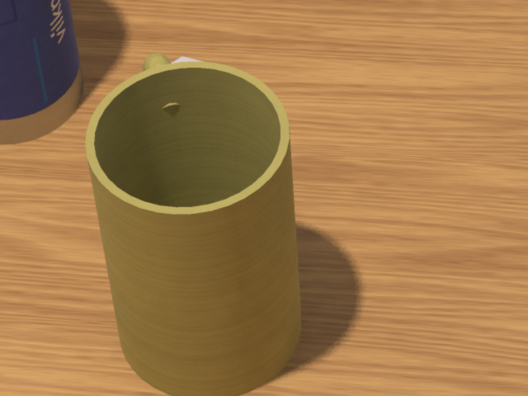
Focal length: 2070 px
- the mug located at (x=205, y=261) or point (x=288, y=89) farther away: Point (x=288, y=89)
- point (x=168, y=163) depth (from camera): 75.9 centimeters
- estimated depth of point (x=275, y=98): 71.2 centimeters
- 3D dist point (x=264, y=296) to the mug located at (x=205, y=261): 3.8 centimeters
